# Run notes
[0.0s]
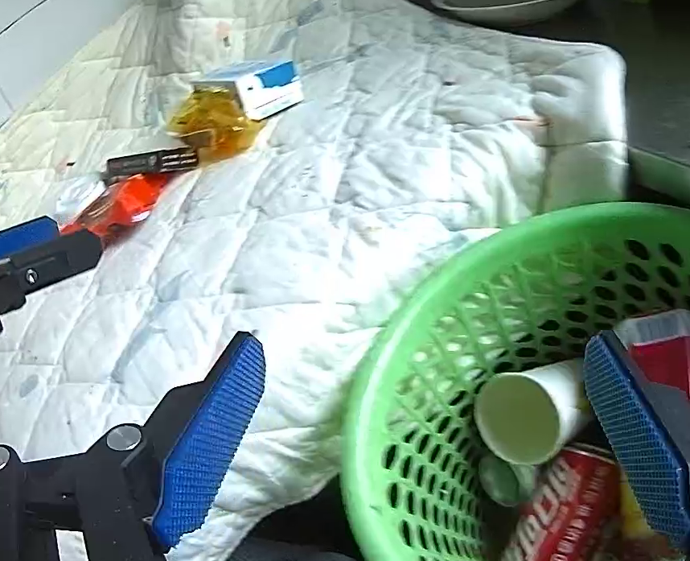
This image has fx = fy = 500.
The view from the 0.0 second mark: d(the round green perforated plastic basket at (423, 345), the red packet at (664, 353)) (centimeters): 15.0
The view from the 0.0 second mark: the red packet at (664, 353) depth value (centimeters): 25.3
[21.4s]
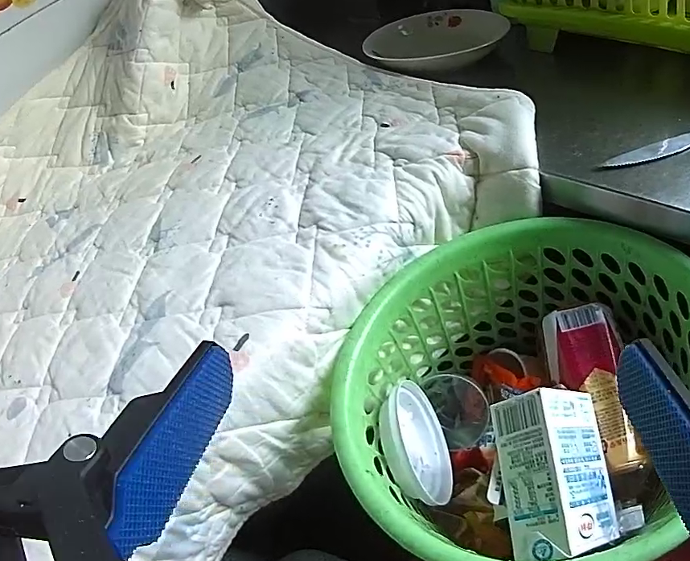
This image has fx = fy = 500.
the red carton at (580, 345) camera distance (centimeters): 33.7
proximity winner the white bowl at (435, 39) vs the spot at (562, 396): spot at (562, 396)
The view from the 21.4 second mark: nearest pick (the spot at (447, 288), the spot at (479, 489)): spot at (479, 489)
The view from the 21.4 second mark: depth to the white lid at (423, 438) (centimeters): 33.3
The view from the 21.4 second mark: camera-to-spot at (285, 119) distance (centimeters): 51.2
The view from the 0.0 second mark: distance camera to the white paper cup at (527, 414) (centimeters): 31.0
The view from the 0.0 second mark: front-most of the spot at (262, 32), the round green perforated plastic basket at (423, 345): round green perforated plastic basket at (423, 345)
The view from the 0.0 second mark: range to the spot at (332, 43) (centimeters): 49.6
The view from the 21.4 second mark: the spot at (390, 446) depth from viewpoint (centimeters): 30.8
